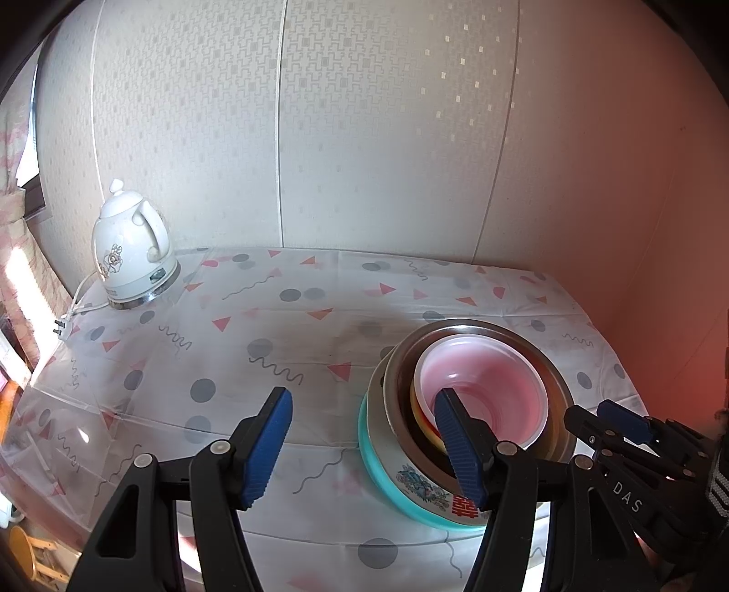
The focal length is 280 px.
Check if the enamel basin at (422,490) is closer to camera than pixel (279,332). Yes
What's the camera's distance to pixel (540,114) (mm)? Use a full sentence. The range from the camera to pixel (540,114) is 345 millimetres.
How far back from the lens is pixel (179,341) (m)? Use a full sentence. The range from the camera to pixel (179,341) is 0.301 metres.
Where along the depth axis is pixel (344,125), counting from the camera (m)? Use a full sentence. Pixel (344,125) has a depth from the camera of 0.368 metres.
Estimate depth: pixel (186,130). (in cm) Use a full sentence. Pixel (186,130) lies at roughly 31.9 centimetres from the camera.
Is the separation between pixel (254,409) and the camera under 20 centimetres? No
